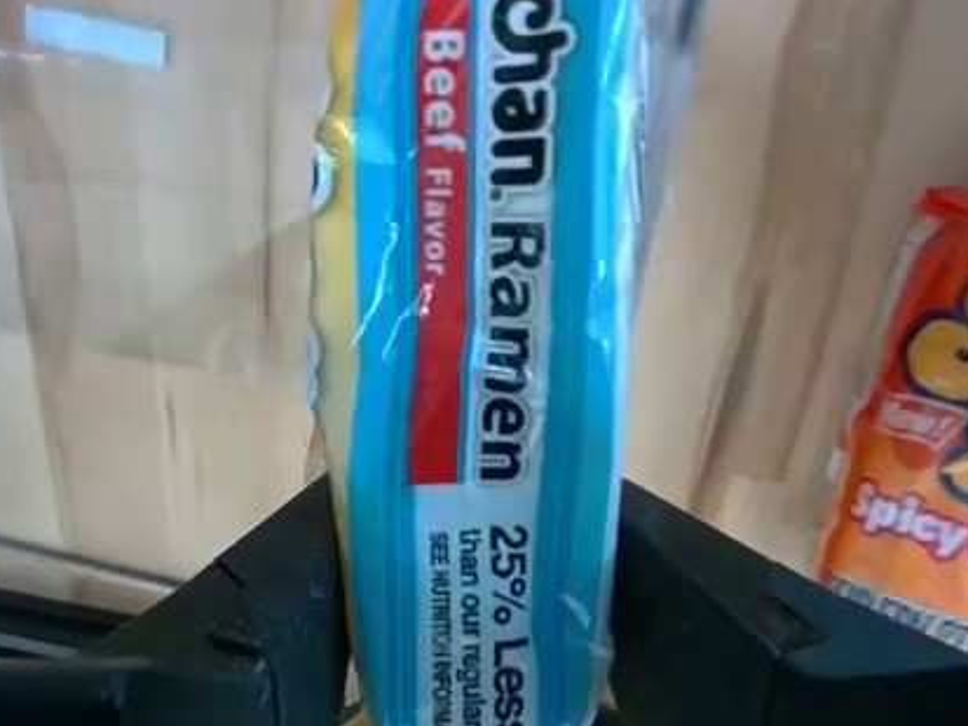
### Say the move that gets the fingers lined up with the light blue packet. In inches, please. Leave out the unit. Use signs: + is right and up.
[-0.2, 1.2]

